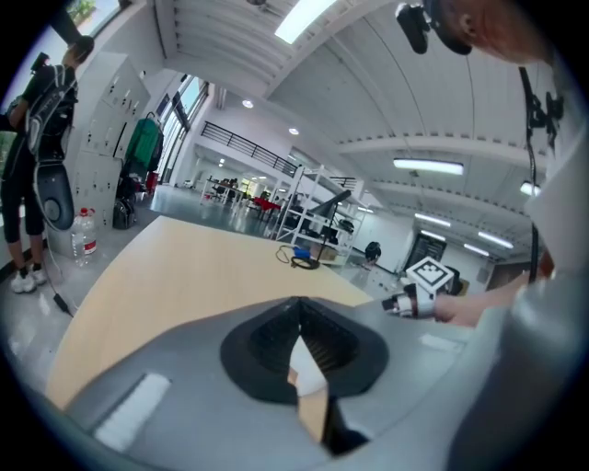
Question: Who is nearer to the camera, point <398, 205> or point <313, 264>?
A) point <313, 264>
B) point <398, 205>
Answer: A

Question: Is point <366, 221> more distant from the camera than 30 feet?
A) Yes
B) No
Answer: B

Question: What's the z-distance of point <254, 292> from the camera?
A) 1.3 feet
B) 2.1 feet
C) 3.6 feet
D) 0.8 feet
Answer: A

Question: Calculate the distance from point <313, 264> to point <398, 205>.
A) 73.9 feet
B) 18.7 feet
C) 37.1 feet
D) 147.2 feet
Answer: B

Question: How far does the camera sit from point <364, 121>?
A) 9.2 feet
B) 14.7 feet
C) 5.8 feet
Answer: C

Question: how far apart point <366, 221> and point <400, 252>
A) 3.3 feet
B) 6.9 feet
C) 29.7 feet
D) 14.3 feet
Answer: B

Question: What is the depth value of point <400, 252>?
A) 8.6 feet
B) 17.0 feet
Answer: B

